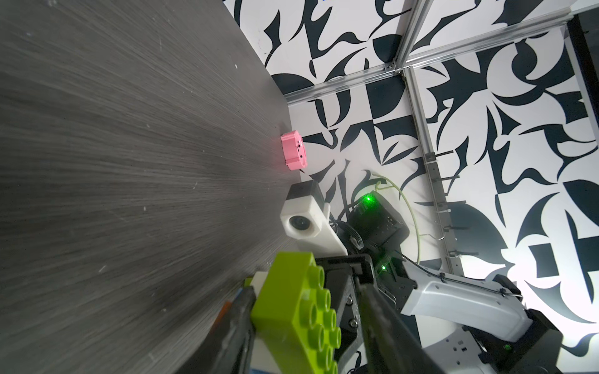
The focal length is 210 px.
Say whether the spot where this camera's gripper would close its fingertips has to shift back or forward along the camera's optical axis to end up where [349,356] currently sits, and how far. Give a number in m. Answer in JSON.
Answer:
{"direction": "forward", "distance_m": 0.075}

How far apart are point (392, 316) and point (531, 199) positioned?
0.887 meters

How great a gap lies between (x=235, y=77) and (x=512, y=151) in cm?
84.7

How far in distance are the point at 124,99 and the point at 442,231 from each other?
823 millimetres

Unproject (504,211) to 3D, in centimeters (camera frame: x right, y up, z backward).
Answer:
(63.1, -9.4, -66.2)

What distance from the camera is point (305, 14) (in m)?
0.486

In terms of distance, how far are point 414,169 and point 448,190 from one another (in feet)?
0.405

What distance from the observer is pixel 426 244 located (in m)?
0.702

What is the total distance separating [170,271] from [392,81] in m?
0.833

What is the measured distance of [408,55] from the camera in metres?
0.676

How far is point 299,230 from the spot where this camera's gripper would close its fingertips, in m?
0.092

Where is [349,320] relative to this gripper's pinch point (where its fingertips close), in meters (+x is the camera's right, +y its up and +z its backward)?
(0.039, -0.065, -0.087)

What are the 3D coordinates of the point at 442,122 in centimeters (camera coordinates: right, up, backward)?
(46.8, 18.1, -71.2)

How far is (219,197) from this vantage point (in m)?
0.246

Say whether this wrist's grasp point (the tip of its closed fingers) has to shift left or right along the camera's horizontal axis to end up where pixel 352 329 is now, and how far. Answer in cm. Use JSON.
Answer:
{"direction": "right", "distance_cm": 4.1}

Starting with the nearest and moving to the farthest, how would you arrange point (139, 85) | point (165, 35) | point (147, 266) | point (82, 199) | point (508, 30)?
point (82, 199) < point (147, 266) < point (139, 85) < point (165, 35) < point (508, 30)

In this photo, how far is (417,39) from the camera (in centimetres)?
64.3

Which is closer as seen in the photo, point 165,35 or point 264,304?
point 264,304

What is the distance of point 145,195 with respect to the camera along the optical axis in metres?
0.155

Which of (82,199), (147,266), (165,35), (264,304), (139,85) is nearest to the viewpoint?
(264,304)

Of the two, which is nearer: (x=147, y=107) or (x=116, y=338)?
(x=116, y=338)

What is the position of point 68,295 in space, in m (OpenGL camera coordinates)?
(-0.118, -0.054, -0.105)

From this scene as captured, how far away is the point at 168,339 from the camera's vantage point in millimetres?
151

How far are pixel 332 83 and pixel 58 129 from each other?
0.762 m

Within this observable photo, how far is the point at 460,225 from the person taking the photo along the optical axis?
2.235 ft

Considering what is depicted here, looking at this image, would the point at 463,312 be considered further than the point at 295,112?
No

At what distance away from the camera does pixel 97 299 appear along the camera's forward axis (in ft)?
0.379
